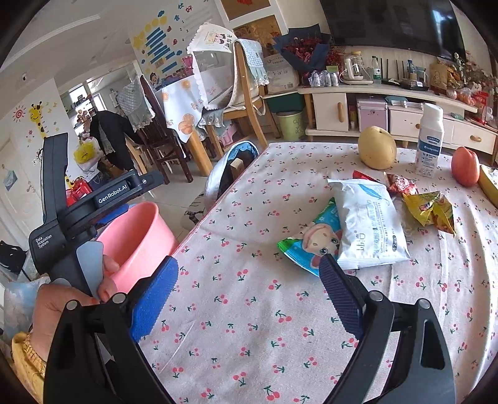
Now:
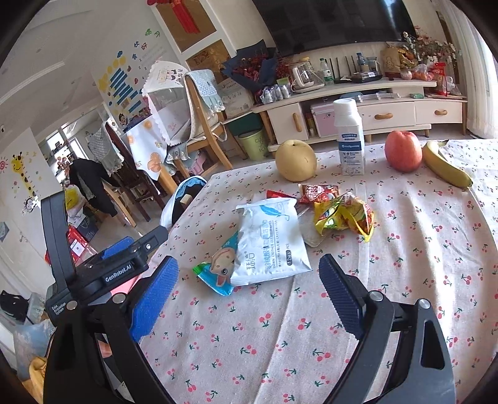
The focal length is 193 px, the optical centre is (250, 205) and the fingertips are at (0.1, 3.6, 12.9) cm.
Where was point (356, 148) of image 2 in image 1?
[435, 152]
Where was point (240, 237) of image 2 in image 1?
[346, 214]
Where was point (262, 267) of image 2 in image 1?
[370, 250]
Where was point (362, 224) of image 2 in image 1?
[450, 223]
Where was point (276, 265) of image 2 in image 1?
[383, 250]
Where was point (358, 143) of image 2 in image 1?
[438, 148]
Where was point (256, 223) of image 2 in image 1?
[361, 201]
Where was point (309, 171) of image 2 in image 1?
[391, 161]
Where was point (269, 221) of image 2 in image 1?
[373, 202]
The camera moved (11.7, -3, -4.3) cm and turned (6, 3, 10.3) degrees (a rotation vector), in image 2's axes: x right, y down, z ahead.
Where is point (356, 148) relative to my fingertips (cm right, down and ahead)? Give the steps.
Same point in image 1: (435, 152)
Lens distortion: too large to triangulate
Estimated depth ≈ 28.0 cm
Right of the camera ≈ 18.0 cm
Down from the camera ≈ -9.7 cm
Offset = (right, down, depth) - fingertips = (18.0, -9.7, 28.0) - (0.1, 3.6, 12.9) = (17.9, -13.3, 15.1) cm
Would closing now pinch that exact spot? no
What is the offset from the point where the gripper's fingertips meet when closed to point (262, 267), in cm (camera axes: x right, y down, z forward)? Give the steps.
Same point in image 1: (370, 250)
Lens distortion: too large to triangulate
Estimated depth ≈ 21.9 cm
Right of the camera ≈ 1.4 cm
Down from the camera ≈ 7.3 cm
Offset = (right, down, depth) - fingertips = (1.4, 7.3, 21.9) - (0.1, 3.6, 12.9) = (1.3, 3.7, 9.0) cm
Would closing now pinch that exact spot? no
